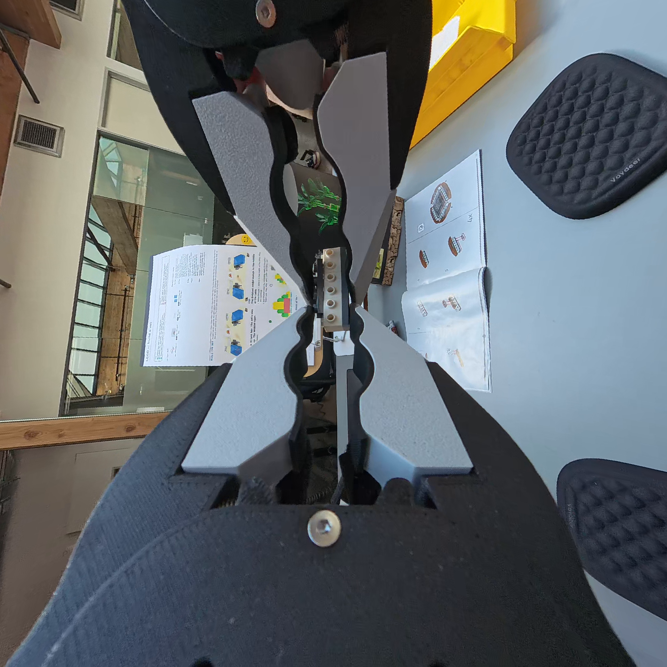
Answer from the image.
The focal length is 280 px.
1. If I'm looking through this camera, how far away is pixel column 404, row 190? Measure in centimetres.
61.6
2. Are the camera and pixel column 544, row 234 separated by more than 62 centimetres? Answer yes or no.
No.
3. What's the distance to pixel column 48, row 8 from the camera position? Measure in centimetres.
338.1
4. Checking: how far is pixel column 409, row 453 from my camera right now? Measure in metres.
0.066
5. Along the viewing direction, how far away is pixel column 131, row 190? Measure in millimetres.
3912
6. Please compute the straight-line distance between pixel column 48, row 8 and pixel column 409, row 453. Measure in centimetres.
621.5
